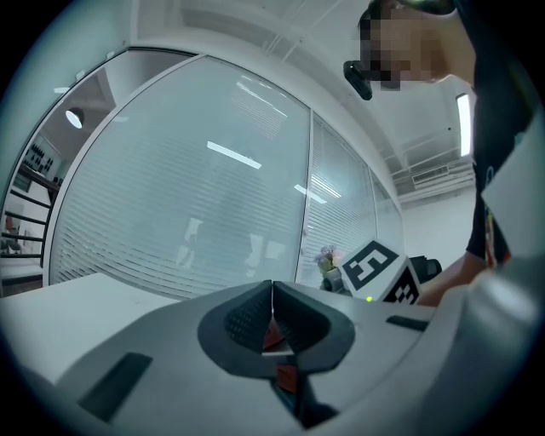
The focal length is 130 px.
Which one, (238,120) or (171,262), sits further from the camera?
(238,120)

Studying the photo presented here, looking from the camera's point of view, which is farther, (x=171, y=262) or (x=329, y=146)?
(x=329, y=146)

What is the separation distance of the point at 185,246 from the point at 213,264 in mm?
117

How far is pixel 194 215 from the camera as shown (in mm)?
419

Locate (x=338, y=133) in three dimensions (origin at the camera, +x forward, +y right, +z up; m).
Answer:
(1.137, 0.704, 0.906)

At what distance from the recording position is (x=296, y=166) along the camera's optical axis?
0.70 metres

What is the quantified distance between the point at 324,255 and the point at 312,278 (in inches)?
6.87

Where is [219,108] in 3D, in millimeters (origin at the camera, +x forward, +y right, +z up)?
(526, -280, 577)

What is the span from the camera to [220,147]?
19.87 inches

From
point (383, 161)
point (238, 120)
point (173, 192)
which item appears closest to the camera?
point (173, 192)

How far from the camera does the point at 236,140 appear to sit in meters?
0.55

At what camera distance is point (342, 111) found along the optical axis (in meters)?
1.48

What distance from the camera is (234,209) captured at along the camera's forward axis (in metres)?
0.49

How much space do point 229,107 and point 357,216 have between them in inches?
47.04

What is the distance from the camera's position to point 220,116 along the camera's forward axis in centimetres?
52.6

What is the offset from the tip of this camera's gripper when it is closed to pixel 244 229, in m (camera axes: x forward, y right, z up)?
(0.392, -0.118, 0.007)

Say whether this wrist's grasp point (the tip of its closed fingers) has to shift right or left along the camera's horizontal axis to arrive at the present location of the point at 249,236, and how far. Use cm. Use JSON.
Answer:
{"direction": "left", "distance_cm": 9.9}

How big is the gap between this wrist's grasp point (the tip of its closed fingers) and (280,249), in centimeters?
46.3

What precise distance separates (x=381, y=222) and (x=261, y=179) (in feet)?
5.15

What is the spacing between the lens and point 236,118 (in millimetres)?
566

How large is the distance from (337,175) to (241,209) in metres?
0.81

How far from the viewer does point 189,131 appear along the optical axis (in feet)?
1.45

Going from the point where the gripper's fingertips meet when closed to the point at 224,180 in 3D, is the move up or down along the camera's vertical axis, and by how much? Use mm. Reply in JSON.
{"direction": "up", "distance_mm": 204}

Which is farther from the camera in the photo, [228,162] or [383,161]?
[383,161]

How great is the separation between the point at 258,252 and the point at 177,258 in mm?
302

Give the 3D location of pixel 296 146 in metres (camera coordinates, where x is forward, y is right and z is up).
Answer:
(0.743, 0.153, 0.456)

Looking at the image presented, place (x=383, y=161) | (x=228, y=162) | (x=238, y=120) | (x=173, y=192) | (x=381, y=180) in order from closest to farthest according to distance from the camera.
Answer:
(x=173, y=192) → (x=228, y=162) → (x=238, y=120) → (x=381, y=180) → (x=383, y=161)
